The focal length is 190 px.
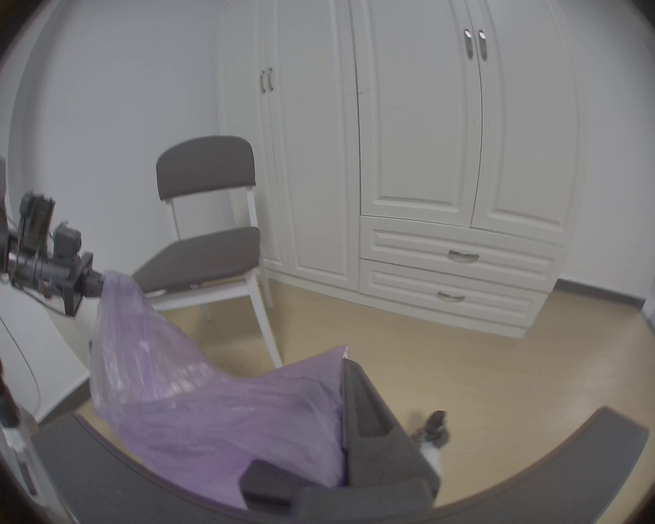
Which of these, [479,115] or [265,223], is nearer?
[479,115]

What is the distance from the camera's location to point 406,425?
16.77 inches

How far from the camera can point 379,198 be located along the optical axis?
2.176 feet

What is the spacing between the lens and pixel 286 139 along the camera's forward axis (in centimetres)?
72.6

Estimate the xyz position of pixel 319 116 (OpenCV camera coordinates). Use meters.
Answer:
(-0.034, -0.545, 0.621)

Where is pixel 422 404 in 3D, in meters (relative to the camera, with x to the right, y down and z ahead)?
(0.291, 0.442, 0.471)

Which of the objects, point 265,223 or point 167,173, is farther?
point 265,223

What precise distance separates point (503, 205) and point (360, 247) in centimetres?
55.0

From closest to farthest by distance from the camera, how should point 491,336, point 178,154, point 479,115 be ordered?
point 479,115
point 178,154
point 491,336

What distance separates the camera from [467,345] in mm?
637

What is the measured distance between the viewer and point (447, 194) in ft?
1.788

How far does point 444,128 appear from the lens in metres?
0.459

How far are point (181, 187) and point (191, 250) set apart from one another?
27.7 cm

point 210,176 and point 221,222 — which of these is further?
point 221,222

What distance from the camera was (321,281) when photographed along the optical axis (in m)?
0.995

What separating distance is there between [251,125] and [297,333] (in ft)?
3.220

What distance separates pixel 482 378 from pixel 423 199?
0.671 meters

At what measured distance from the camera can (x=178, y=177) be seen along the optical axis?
0.573 m

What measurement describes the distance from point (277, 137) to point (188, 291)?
70.3cm

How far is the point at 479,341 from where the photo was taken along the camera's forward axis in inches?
25.06

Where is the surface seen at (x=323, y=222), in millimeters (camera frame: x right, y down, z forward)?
(-18, -171, 821)

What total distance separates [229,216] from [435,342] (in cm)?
145.6

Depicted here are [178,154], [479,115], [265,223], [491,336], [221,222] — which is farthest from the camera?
[221,222]
